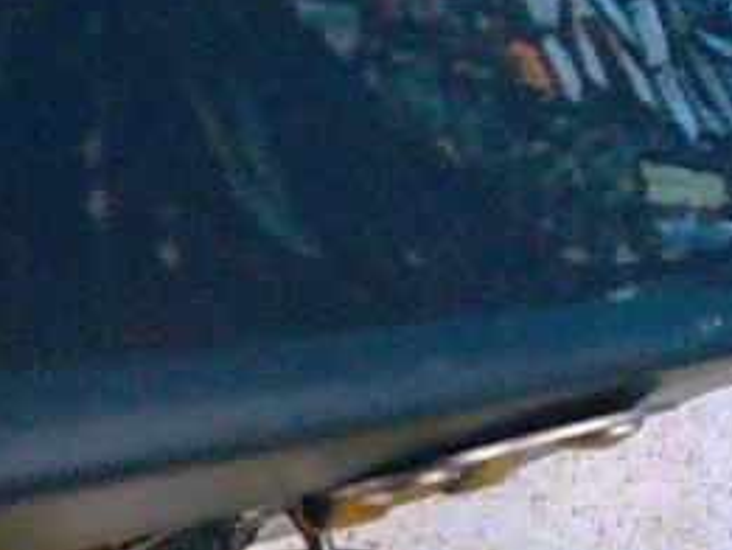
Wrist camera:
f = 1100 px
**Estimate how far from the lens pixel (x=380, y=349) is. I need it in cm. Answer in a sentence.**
Along the camera's viewing axis, pixel (x=380, y=349) is 5.3 centimeters out.

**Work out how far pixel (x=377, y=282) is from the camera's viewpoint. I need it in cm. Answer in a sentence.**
The range from the camera to pixel (x=377, y=282) is 5.4 centimeters.

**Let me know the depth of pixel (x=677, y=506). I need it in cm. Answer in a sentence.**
In camera coordinates, pixel (x=677, y=506) has a depth of 29.2 centimeters.

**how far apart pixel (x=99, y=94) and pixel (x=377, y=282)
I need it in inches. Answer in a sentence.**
A string stretched from pixel (x=99, y=94) to pixel (x=377, y=282) would measure 0.6 inches.

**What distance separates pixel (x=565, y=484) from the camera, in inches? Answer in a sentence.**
The depth of pixel (x=565, y=484) is 10.0 inches.

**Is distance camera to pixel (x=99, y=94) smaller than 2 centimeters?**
no

